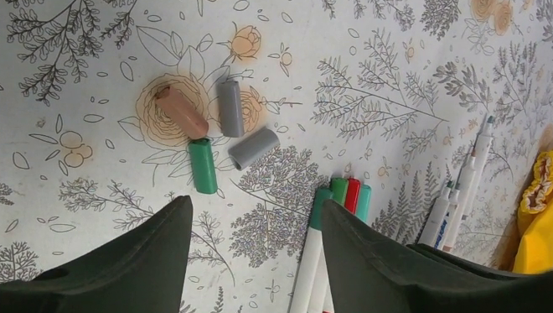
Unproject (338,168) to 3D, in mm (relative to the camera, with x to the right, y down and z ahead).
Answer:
(47, 9, 273)

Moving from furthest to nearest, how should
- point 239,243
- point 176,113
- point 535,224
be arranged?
point 535,224
point 239,243
point 176,113

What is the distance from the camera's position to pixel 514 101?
39.9 cm

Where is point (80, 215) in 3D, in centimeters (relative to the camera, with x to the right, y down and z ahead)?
(-9.9, 3.0, 17.8)

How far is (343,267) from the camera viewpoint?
109 millimetres

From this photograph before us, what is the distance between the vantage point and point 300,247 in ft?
0.901

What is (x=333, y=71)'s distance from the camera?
0.243m

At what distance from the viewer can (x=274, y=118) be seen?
227mm

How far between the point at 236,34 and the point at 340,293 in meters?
0.145

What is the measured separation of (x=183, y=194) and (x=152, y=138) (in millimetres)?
39

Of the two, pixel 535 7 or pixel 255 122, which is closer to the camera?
pixel 255 122

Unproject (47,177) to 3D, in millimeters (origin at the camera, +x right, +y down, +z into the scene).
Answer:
(-108, 10, 164)

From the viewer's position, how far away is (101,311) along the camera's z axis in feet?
0.205

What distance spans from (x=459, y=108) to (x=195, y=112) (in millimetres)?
264

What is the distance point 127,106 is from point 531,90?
43.7 cm

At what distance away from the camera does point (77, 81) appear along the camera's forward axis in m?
0.160

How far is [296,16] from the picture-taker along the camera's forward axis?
0.215 metres

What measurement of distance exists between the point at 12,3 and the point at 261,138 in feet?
0.438

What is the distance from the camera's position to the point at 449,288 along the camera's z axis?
59 millimetres

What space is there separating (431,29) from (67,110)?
10.37 inches

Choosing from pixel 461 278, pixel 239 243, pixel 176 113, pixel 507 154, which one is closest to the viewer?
pixel 461 278

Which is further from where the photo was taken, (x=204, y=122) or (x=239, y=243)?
(x=239, y=243)

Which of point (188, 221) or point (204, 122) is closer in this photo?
point (188, 221)
